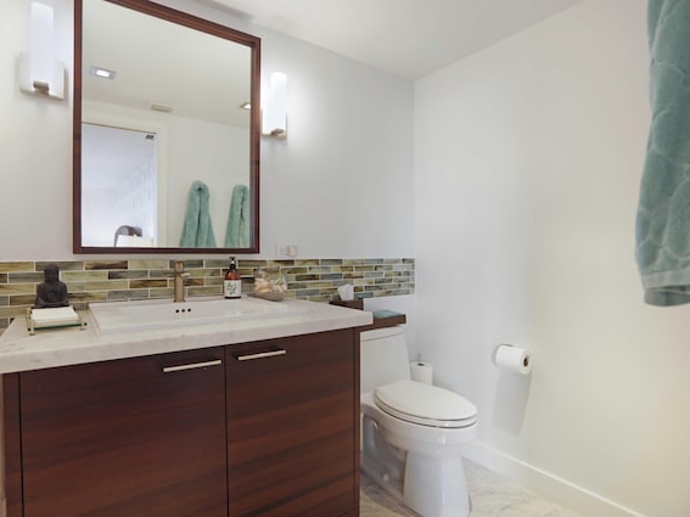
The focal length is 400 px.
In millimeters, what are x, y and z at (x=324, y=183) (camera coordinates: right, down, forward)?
(-116, -414, 2194)

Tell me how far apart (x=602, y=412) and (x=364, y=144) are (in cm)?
177

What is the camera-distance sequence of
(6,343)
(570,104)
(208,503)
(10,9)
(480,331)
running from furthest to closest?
(480,331), (570,104), (10,9), (208,503), (6,343)

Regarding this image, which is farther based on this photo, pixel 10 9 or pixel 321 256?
pixel 321 256

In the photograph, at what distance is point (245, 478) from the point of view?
1.20 meters

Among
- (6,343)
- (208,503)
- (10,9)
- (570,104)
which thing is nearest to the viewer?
(6,343)

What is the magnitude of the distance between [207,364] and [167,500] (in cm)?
37

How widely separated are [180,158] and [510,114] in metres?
1.64

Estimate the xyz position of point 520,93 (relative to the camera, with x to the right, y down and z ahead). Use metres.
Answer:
(0.88, -0.83, 2.05)

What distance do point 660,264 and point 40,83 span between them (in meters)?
1.83

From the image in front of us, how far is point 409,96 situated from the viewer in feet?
8.48

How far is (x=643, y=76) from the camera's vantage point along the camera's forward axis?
1642 millimetres

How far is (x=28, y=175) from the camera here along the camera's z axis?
55.2 inches

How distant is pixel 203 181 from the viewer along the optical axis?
70.6 inches

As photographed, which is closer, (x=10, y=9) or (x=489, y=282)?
(x=10, y=9)

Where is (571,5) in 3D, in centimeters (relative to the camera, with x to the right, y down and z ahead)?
(101, -113, 184)

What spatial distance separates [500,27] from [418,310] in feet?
5.29

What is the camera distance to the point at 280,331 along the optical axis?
1258 mm

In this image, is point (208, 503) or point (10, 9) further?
point (10, 9)

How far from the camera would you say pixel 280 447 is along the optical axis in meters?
1.27

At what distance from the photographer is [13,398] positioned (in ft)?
2.88

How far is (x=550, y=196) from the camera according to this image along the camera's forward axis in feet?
6.36

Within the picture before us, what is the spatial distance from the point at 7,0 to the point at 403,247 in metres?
2.14
